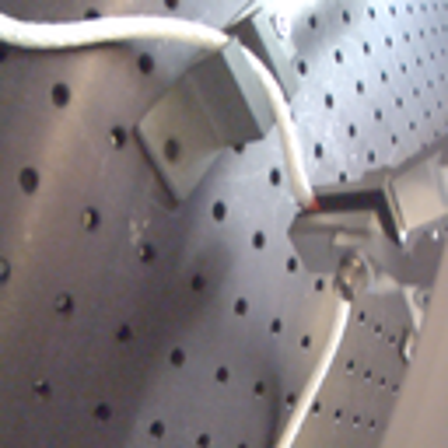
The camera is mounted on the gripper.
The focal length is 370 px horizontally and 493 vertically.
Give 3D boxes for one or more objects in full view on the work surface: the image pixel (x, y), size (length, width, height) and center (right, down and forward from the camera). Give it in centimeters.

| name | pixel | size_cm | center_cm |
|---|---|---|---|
| gray metal bracket | [222, 103] | [3.5, 2.8, 2.8] | [-0.7, -2.7, 13.1] |

